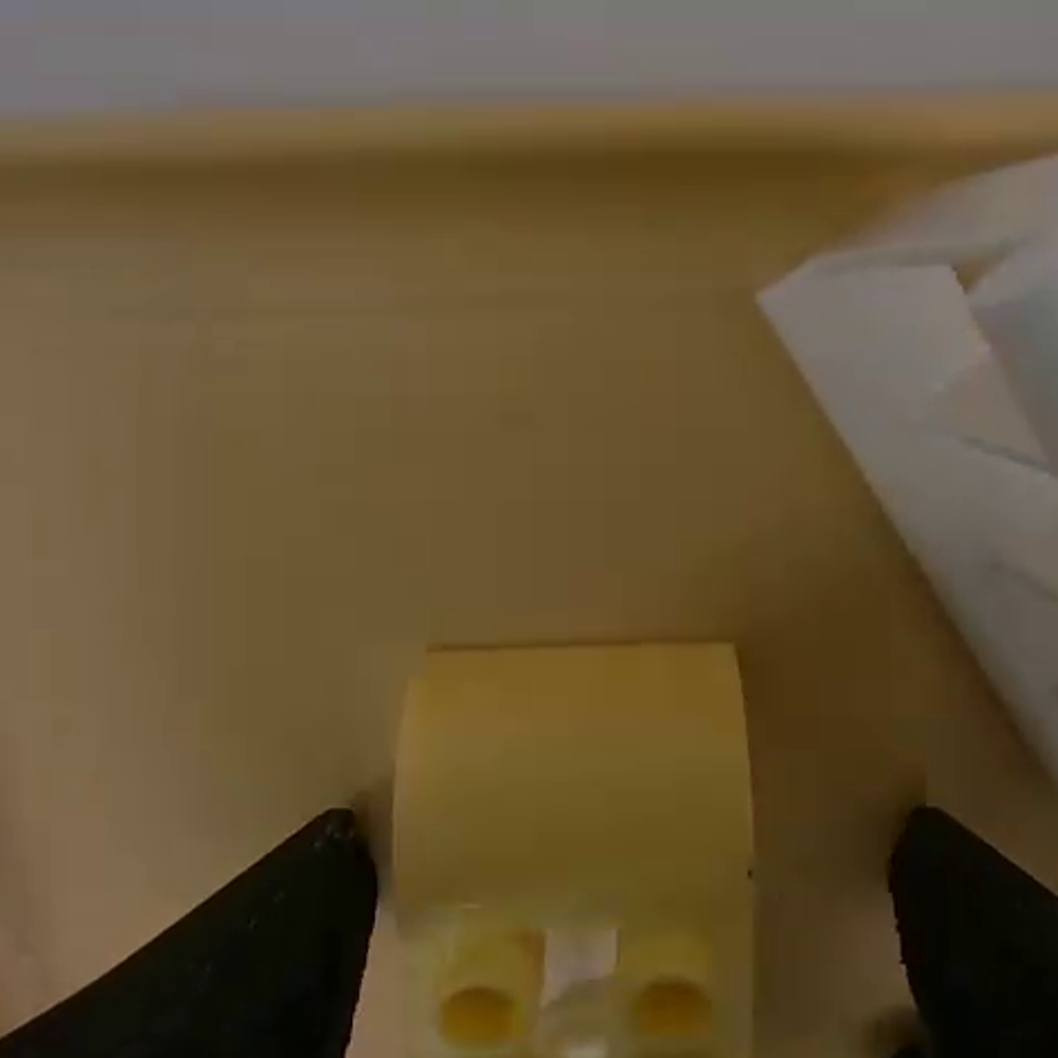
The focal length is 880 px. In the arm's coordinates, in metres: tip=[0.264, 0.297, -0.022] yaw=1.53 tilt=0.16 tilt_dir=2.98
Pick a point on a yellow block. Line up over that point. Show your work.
Yellow block: pixel (572, 771)
Where the gripper would land: (628, 860)
Gap right in the image: about -0.005 m
Gap up in the image: about 0.018 m
Image right, in the arm's axes = (cos(yaw), sin(yaw)) = (cos(1.53), sin(1.53)) = (0.041, 0.999)
Image up, in the arm's axes = (-sin(yaw), cos(yaw)) = (-0.999, 0.041)
Move = gap right * image right + gap up * image up = -0.005 * (0.041, 0.999) + 0.018 * (-0.999, 0.041) = (-0.018, -0.004) m
New position = tip + move = (0.264, 0.297) + (-0.018, -0.004) = (0.246, 0.293) m
Distance to move = sqrt((-0.018)^2 + (-0.004)^2) = 0.018 m
Lined up before the move (within 0.02 m)? 0.018 < 0.02, so yes
